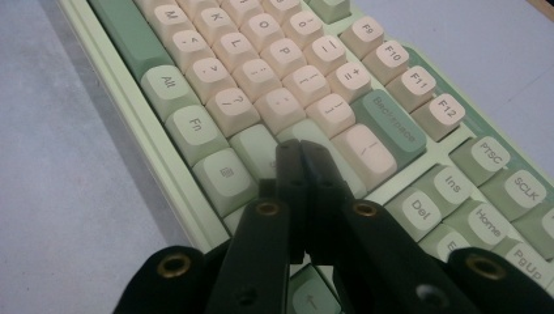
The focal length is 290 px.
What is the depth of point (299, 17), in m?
0.145
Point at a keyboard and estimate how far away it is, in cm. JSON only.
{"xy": [235, 76], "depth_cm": 12.8}
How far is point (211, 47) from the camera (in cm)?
13.6
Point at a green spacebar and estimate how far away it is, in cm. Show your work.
Location: (143, 52)
Endpoints: (114, 42), (146, 22)
Size in pixels = √((146 - 114)² + (42 - 22)²) = 38 px
True size ≈ 1.7 cm
Distance = focal length × true size / size in pixels = 290 × 1.7 / 38 = 13.0 cm
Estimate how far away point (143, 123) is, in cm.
11.5
